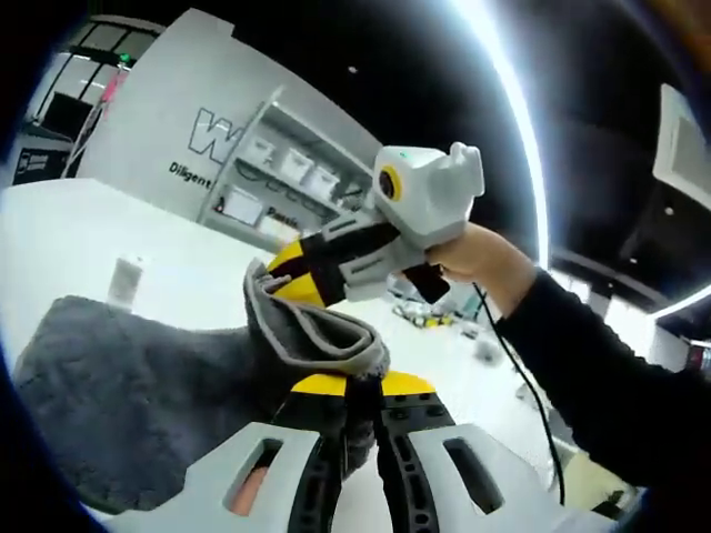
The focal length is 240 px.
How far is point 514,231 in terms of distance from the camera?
4.515 metres

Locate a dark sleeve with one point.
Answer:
(600, 389)

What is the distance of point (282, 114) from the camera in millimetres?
2014

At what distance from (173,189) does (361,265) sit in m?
2.850

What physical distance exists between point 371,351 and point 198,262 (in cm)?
50.7

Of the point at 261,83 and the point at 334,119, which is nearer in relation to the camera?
the point at 261,83

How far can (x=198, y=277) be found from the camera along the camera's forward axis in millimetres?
383

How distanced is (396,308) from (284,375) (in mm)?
1081

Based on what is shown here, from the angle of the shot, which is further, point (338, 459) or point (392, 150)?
point (392, 150)

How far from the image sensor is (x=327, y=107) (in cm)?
283.7

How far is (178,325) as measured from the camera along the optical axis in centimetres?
21.9

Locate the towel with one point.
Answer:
(146, 389)

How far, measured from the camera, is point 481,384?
53.4 centimetres

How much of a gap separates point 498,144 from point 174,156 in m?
4.162

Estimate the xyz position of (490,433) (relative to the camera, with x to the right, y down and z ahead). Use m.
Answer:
(0.224, 0.287, 0.279)

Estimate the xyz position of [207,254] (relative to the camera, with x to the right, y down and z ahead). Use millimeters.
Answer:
(-407, -29, 535)

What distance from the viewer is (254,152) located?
1920 millimetres

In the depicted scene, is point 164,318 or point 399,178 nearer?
point 399,178

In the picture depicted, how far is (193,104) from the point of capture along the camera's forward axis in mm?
1714
